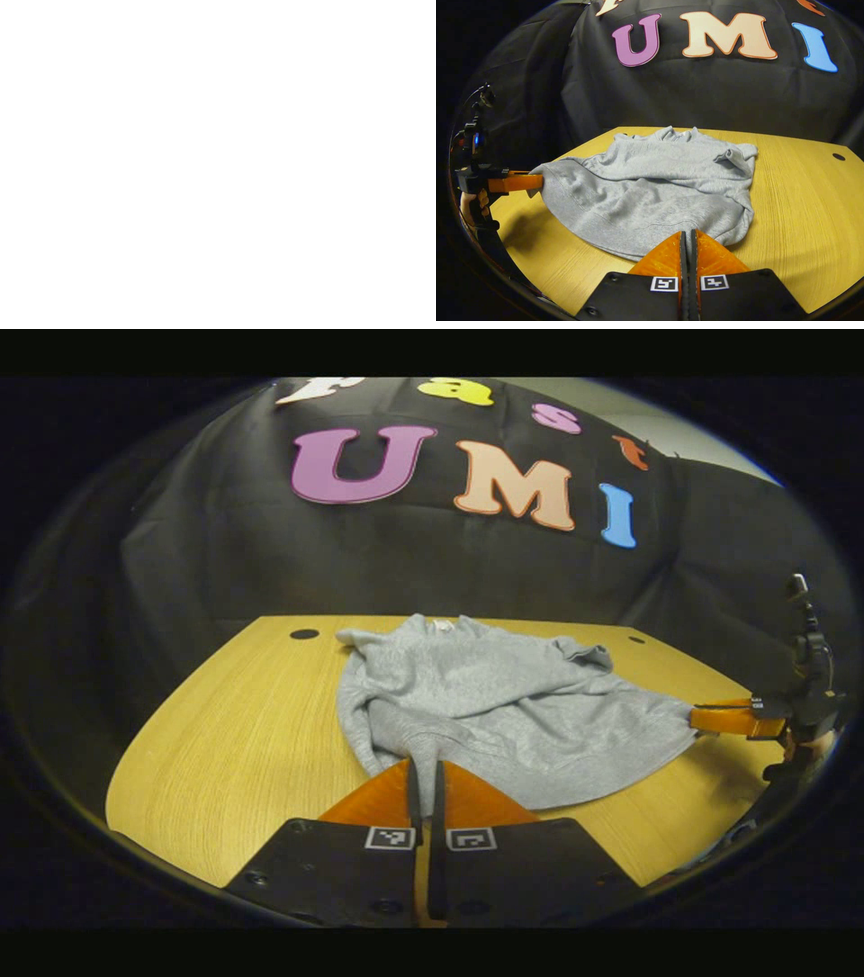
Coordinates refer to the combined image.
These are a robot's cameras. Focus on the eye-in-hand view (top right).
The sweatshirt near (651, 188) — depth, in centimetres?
Roughly 30.1 centimetres
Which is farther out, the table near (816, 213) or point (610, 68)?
Point (610, 68)
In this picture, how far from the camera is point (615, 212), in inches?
Roughly 9.5 inches
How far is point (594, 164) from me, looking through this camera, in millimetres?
Roughly 427 millimetres
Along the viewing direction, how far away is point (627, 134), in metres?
Roughly 0.700 metres
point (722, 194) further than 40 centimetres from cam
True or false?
False
